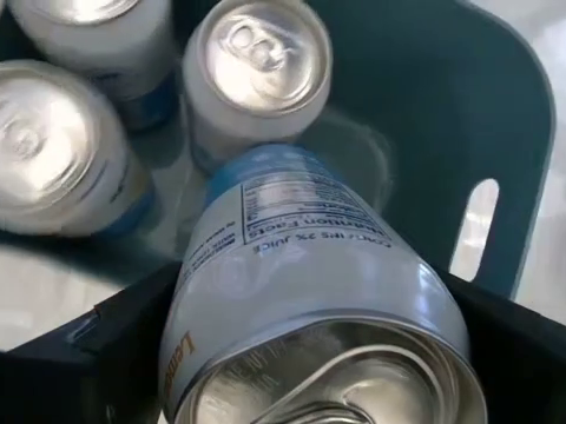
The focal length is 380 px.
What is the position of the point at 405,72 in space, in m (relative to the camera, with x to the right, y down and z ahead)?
(0.073, -0.085, 0.238)

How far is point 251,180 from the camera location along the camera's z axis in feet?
0.346

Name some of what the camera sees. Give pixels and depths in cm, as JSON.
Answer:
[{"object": "silver-grey cylindrical metal soda can", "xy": [315, 296], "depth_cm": 6.6}, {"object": "dark blue-grey plastic bin", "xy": [498, 107], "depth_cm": 21.5}]

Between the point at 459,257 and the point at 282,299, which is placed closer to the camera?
the point at 282,299

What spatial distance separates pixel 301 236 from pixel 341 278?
0.013 metres

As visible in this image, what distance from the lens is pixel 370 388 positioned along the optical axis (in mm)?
72

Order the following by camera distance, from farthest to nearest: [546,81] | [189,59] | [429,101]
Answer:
[429,101] → [546,81] → [189,59]

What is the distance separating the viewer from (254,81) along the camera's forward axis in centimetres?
15.5

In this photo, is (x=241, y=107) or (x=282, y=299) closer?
(x=282, y=299)

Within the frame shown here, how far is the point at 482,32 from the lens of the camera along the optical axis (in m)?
0.193

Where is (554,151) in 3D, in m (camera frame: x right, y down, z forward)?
(0.236, -0.053, 0.350)

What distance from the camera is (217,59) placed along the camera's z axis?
0.153 meters

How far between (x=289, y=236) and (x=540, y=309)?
33.1 centimetres

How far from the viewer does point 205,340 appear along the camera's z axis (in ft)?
0.213

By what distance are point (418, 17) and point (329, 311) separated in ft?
0.626

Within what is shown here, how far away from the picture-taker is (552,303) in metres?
0.328

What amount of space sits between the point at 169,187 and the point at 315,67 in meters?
0.146

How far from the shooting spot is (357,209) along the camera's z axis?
93 millimetres
